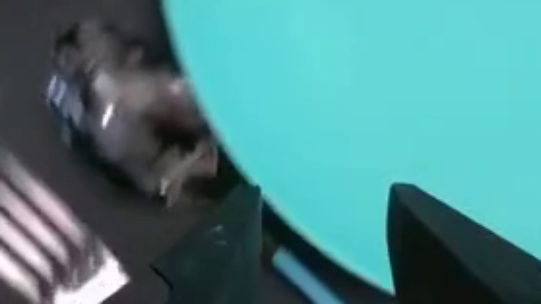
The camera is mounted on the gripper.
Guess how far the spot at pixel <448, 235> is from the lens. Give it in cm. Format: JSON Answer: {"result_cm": 8.4}
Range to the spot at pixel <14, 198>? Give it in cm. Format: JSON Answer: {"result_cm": 19.2}
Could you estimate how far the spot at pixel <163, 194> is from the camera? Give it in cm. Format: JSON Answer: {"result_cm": 19.4}
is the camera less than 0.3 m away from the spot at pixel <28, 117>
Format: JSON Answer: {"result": true}
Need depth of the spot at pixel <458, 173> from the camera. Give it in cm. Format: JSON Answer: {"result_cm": 22.2}
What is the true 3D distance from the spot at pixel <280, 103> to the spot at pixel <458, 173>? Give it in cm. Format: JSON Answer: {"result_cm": 6.9}
